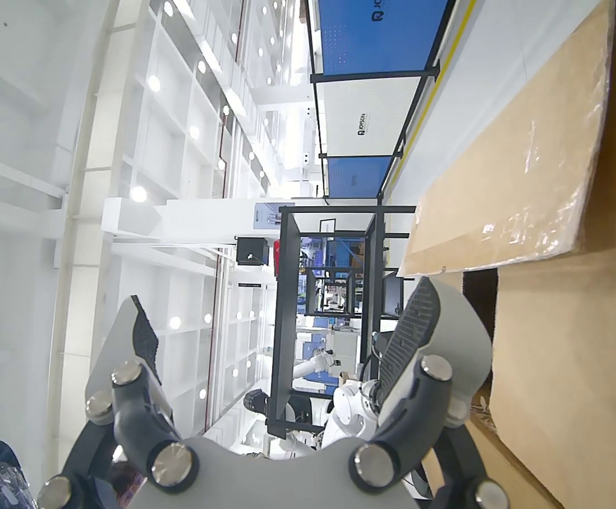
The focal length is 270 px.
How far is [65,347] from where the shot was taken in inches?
128.01

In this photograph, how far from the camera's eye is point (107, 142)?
355.7cm

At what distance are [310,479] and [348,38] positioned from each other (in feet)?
9.107

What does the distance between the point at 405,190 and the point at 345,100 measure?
4.542ft

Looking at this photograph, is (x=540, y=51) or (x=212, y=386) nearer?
(x=540, y=51)

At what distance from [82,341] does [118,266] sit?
112.6cm

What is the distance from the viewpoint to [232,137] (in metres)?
6.197

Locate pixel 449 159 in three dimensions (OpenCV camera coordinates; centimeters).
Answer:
(109.3, -71.7, 225.6)

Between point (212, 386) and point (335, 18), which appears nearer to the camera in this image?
point (335, 18)

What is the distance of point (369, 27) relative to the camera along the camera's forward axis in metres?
2.132

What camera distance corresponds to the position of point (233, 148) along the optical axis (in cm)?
617.9

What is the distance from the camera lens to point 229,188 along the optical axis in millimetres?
6091

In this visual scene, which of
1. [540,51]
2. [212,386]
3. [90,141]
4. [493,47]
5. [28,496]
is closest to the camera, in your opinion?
[28,496]

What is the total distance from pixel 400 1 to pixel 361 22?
0.291m

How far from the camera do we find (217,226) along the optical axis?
391.5cm

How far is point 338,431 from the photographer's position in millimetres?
545

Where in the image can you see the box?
(554, 337)

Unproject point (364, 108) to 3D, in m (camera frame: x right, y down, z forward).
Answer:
(0.557, -1.463, 2.904)
